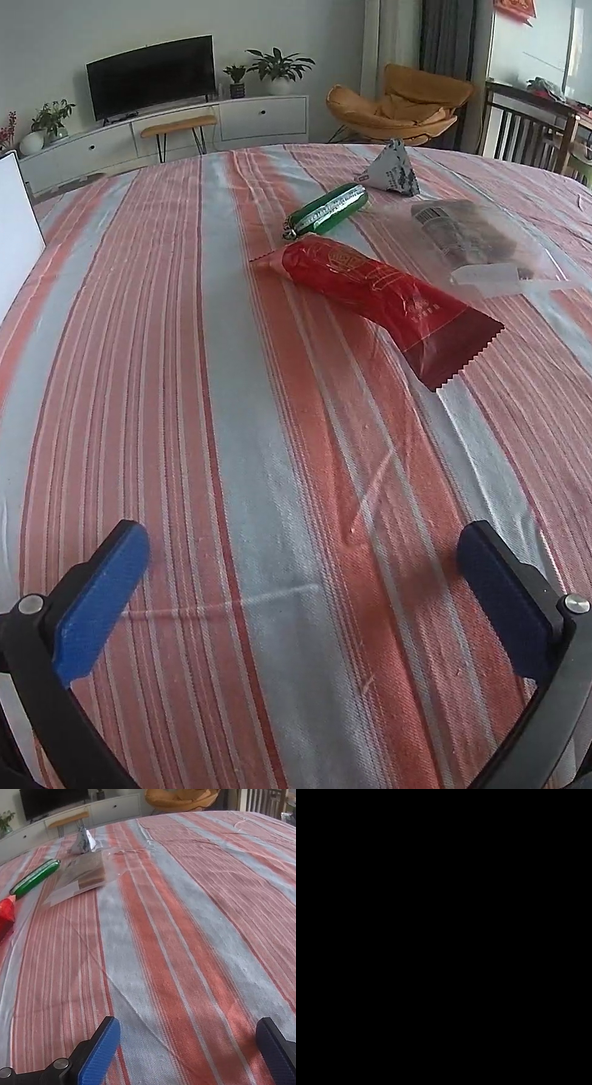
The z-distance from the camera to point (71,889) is 21.7 centimeters.
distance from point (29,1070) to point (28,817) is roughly 303.2 centimeters
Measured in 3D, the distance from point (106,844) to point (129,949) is 27.9 centimeters.
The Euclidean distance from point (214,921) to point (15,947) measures 19.7 centimeters.
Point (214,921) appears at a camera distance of 17.3 centimeters.
